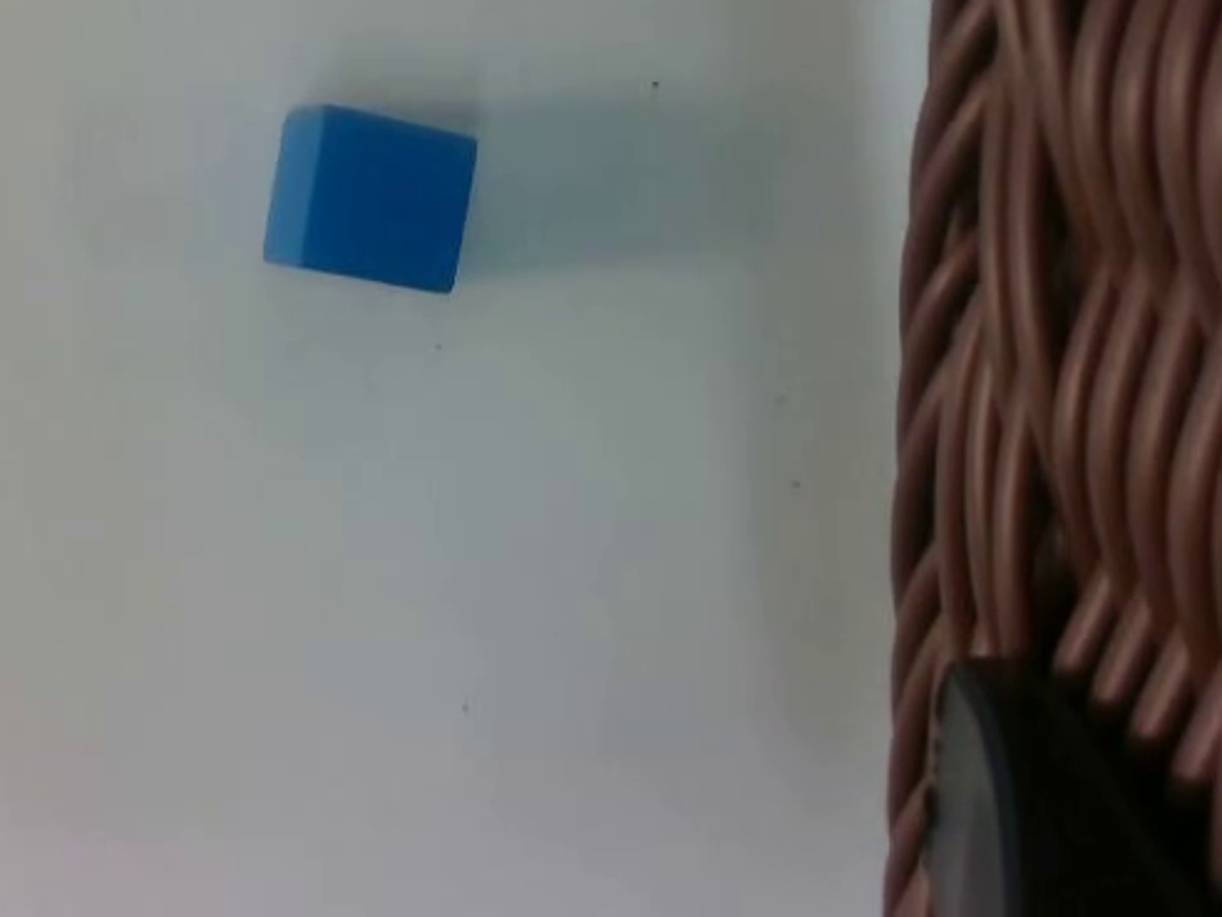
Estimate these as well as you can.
In this image, the depth of the small blue cube located at (368, 197) is roughly 26.7 cm.
The true width of the small blue cube located at (368, 197) is 3.6 cm.
